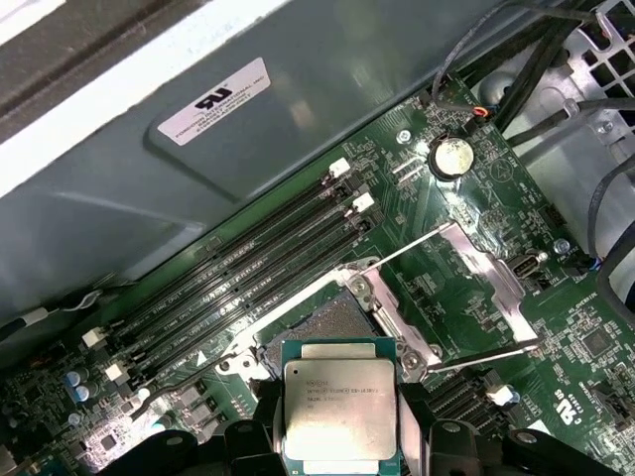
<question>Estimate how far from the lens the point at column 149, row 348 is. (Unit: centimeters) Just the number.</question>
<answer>20.6</answer>
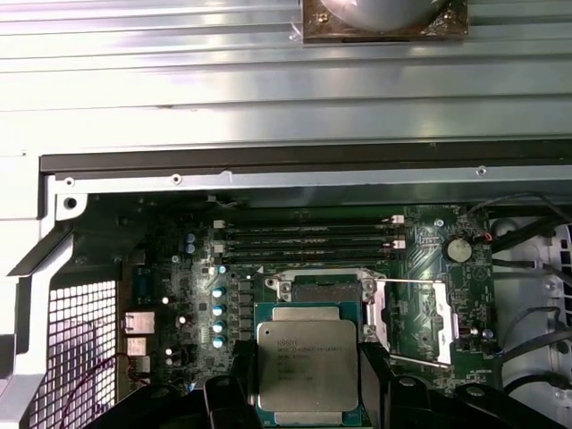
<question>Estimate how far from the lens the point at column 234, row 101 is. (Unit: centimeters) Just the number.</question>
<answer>33.4</answer>
